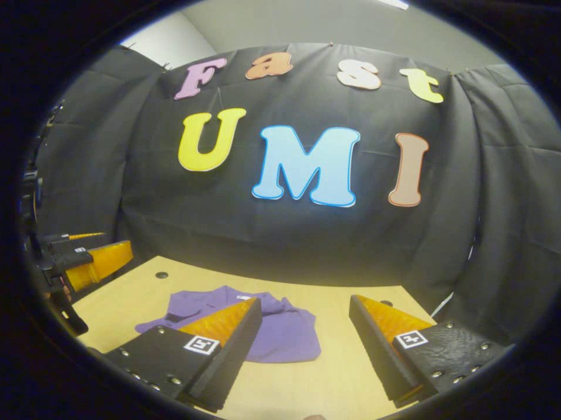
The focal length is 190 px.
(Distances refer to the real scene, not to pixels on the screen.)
(1) what is distance between the spot at pixel column 207, row 93 and the spot at pixel column 270, row 315
Roughly is fine.
Solution: Approximately 101 cm.
(2) what is distance between the spot at pixel column 425, row 136 and the spot at pixel column 242, row 247
Roughly is fine.
Solution: Approximately 87 cm.
(3) what is distance between the spot at pixel column 329, row 269 and the spot at pixel column 289, row 258
Roughly is fine.
Solution: Approximately 16 cm.
(4) So how far away from us is the spot at pixel column 207, row 93 in this picture? Roughly is fine.
Solution: Approximately 66 cm.
(5) Which is farther away in this picture, the spot at pixel column 329, row 269 or the spot at pixel column 154, row 290?
Solution: The spot at pixel column 329, row 269.
